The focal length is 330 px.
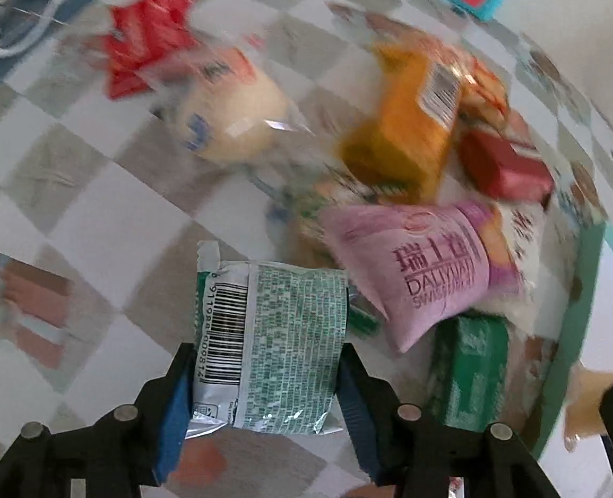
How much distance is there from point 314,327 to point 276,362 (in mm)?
17

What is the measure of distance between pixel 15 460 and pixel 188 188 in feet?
0.492

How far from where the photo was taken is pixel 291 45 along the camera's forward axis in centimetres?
20.7

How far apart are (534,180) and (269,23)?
222mm

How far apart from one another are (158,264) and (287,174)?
0.084 meters

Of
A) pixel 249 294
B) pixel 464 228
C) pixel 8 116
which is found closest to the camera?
pixel 249 294

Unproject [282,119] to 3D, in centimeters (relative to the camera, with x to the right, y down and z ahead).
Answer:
(-1.0, -6.2, 14.7)

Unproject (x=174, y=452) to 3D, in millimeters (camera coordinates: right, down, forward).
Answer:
(-32, 52, 66)

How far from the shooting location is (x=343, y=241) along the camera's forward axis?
12.9cm

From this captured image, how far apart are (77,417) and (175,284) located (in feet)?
0.302

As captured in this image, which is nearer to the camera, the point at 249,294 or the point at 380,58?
the point at 249,294

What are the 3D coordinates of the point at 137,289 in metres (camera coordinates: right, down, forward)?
(-0.084, 0.020, 0.147)

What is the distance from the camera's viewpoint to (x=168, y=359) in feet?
0.461

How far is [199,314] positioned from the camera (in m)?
0.101

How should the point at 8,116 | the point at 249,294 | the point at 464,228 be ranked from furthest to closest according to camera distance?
the point at 8,116 → the point at 464,228 → the point at 249,294

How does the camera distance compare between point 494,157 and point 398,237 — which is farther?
point 494,157

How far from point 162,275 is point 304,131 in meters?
0.115

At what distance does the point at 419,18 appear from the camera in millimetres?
247

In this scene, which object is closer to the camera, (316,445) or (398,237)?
(398,237)

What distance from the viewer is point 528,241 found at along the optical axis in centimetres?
17.3

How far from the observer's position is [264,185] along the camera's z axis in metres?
0.172

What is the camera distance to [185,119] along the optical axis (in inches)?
5.27

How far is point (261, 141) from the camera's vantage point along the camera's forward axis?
0.145 metres
